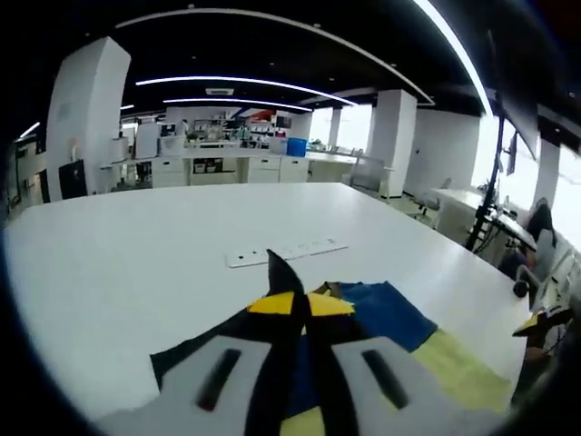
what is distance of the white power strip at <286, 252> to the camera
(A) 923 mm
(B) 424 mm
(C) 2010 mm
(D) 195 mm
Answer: (B) 424 mm
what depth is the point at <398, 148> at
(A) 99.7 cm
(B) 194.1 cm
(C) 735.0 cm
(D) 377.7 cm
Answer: (D) 377.7 cm
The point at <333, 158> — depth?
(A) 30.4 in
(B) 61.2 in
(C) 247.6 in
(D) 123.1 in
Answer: (D) 123.1 in
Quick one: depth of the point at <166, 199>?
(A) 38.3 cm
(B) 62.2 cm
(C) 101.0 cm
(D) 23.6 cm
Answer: (B) 62.2 cm
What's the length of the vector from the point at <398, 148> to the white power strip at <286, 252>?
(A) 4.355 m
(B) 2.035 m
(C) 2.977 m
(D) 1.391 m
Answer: (A) 4.355 m
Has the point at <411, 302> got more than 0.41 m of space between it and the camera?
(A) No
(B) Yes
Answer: (A) No
